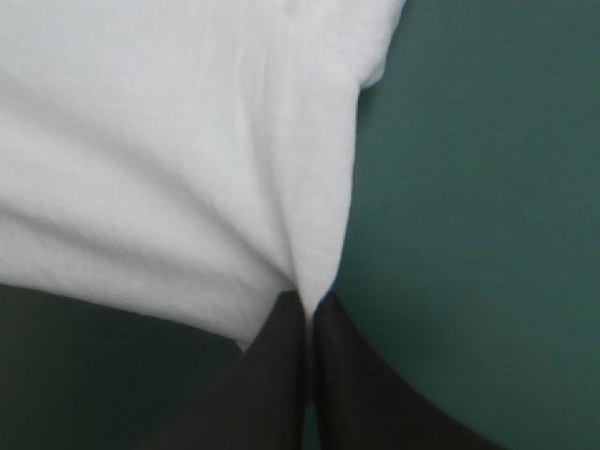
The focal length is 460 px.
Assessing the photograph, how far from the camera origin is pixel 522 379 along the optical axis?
0.180m

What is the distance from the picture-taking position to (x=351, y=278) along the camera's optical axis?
0.612 ft

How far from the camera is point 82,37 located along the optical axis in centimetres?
19.5

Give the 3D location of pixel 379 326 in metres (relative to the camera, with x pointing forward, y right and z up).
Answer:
(0.184, 0.032, -0.049)

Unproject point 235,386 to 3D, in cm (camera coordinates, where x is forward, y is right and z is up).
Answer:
(7.7, -1.0, -3.0)

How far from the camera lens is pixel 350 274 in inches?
7.35

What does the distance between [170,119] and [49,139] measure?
50 mm

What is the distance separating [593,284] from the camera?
184mm

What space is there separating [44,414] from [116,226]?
0.078 meters

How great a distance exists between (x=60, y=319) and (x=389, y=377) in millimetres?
151

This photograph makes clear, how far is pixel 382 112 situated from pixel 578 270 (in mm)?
100

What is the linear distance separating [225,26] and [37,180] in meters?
0.098

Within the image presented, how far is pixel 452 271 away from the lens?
0.186 meters

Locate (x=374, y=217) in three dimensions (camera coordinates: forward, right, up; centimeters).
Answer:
(18.9, 3.1, -0.6)

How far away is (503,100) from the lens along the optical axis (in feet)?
0.636

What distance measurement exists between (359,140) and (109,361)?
0.132m

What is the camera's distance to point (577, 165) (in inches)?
7.47

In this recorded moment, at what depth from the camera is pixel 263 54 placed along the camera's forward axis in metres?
0.190
